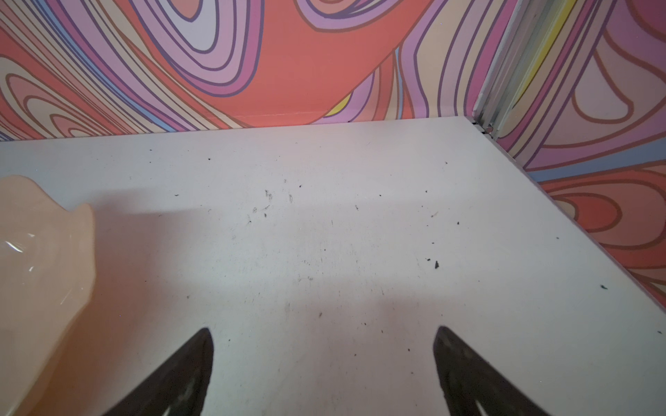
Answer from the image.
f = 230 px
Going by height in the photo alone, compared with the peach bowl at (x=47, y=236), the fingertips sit lower.
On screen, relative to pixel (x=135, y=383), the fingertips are higher.
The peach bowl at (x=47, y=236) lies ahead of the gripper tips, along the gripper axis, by 0.093 metres.
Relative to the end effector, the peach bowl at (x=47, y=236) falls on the left.
